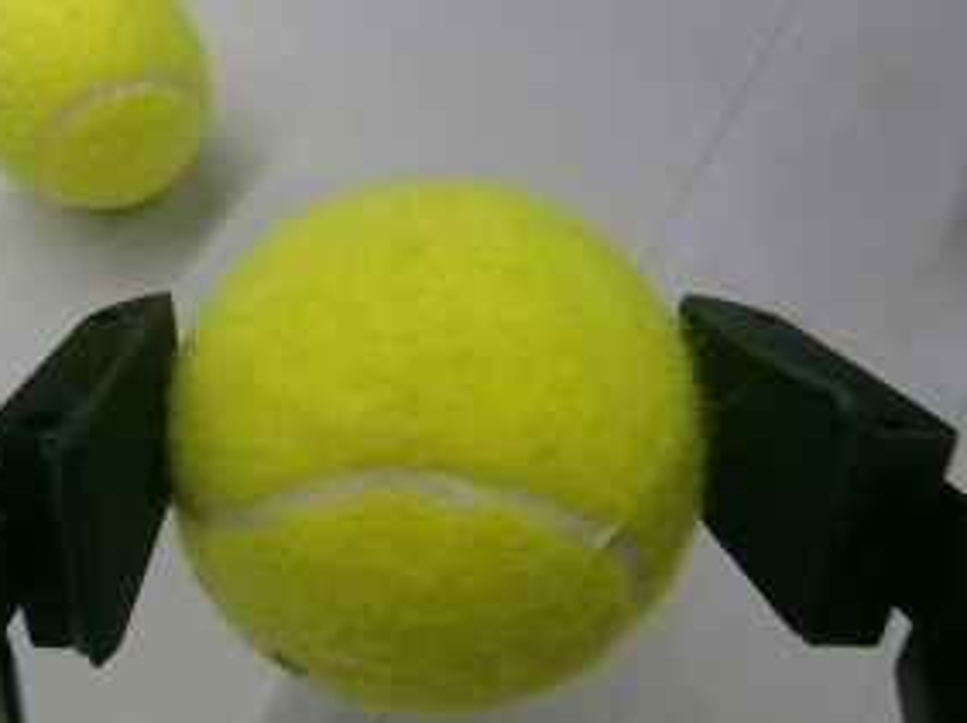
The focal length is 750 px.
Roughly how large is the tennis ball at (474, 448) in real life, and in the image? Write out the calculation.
Real size ~ 6.8 cm
Opposite edges: (169, 448), (701, 448)
Size in pixels = 701 - 169 = 532 px
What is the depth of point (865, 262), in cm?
22.0
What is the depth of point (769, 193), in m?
0.231
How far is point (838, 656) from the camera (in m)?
0.173
